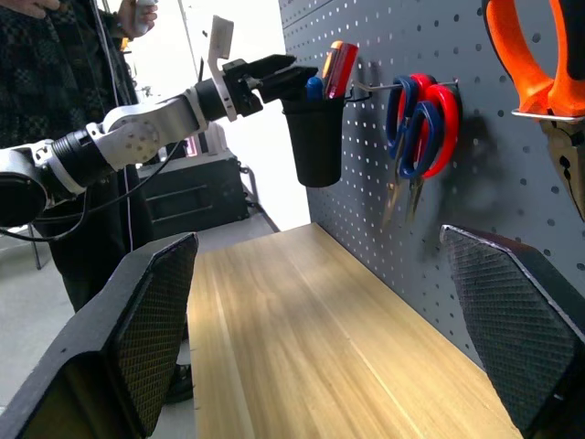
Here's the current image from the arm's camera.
Prompt: Which is farther from the spot the photo was taken from, the person near (55, 55) or the spot at (425, 408)?
Response: The person near (55, 55)

Prompt: ok so the spot at (361, 160) and the spot at (121, 32), which one is further away from the camera in this shot
Response: The spot at (121, 32)

Prompt: How far is the spot at (121, 32) located from the person near (55, 55)? No need to be exact.
Response: 0.18 m

Prompt: Need the closer of the spot at (416, 93) and the spot at (497, 249) to the camera.
Response: The spot at (497, 249)

Prompt: Estimate the true distance between the spot at (497, 249) and the spot at (147, 406). No need to be exact.
Response: 0.08 m

Prompt: Compute the depth of the spot at (178, 336) in camera coordinates. No need to be exact.
Response: 0.08 m

Prompt: How long would a straight line from the spot at (178, 336) to the spot at (416, 93) be? No need to be exact.
Response: 0.29 m

